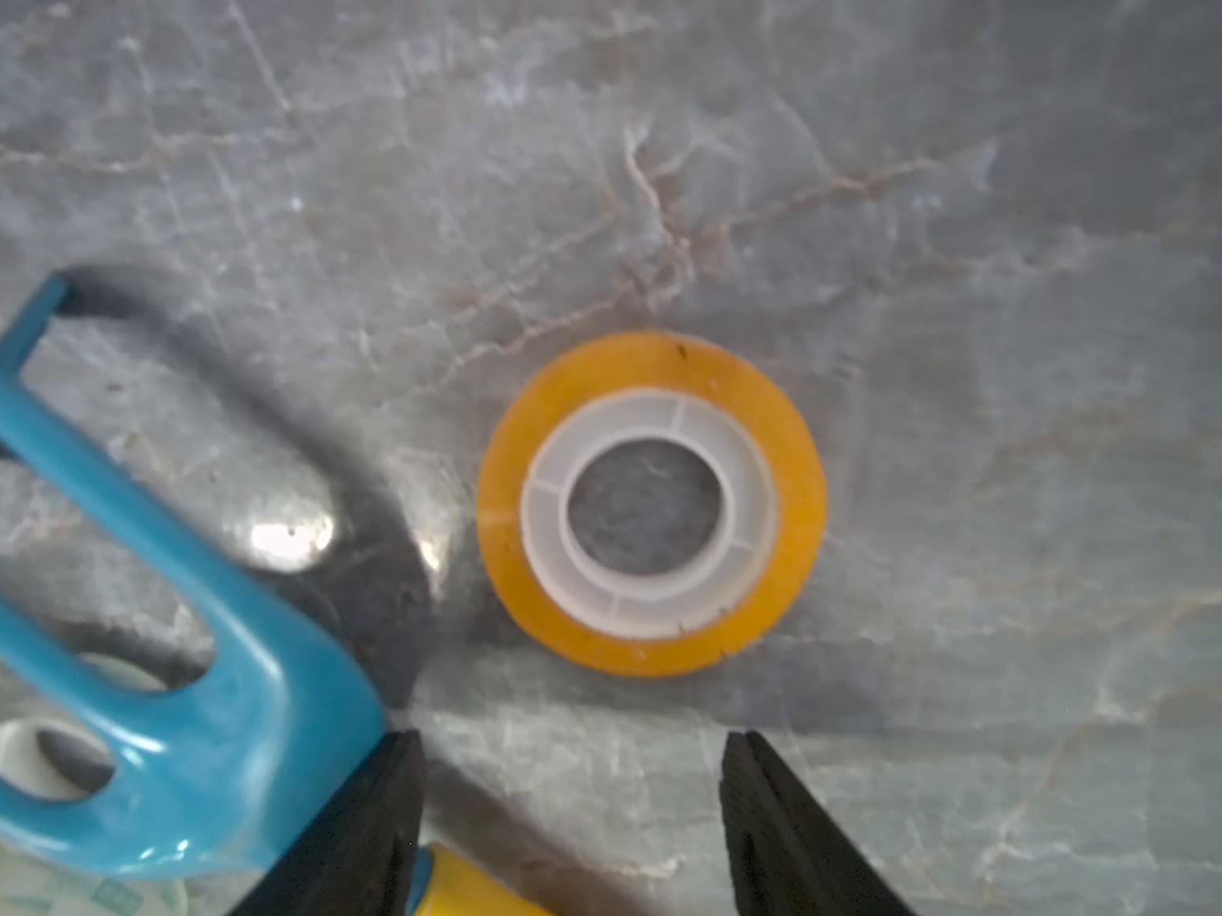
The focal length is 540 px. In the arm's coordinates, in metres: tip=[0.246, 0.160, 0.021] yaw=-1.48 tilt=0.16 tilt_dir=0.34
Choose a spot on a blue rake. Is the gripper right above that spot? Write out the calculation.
Blue rake: at (238, 732)
Spot straight below the gripper: (571, 722)
Gap right in the picture: about -0.050 m
Gap up in the picture: about 0.016 m
Picture right, in the arm's axes = (cos(yaw), sin(yaw)) = (cos(-1.48), sin(-1.48)) = (0.091, -0.996)
Picture up, in the arm's axes = (-sin(yaw), cos(yaw)) = (0.996, 0.091)
Move = gap right * picture right + gap up * picture up = -0.050 * (0.091, -0.996) + 0.016 * (0.996, 0.091) = (0.011, 0.051) m
Target = tip + move = (0.246, 0.160) + (0.011, 0.051) = (0.257, 0.211) m
Distance to move = sqrt(0.011^2 + 0.051^2) = 0.052 m
Lined up (within 0.02 m)? 0.052 >= 0.02, so no
